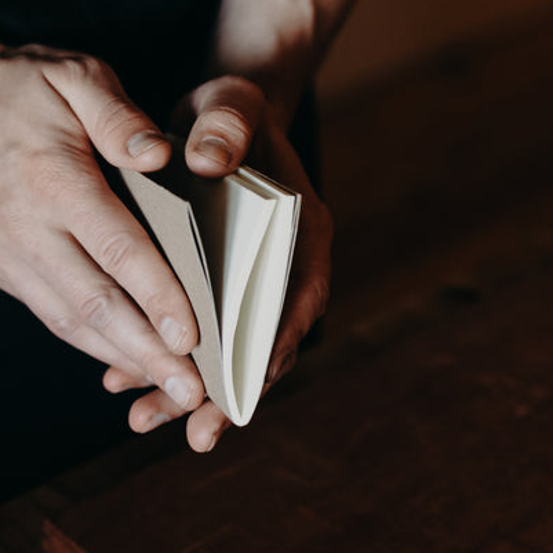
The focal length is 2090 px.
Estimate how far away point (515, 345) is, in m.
1.142
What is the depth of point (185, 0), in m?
1.175
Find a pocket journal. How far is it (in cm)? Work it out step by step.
Pixel: (225, 268)
Opposite edges: (179, 145), (248, 417)
Size in pixels = √((248 - 179)² + (417 - 145)²) = 281 px
Real size ≈ 12.9 cm
Distance from the camera = focal length · real size / size in pixels = 2090 · 12.9 / 281 = 95.9 cm
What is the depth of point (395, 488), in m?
1.028
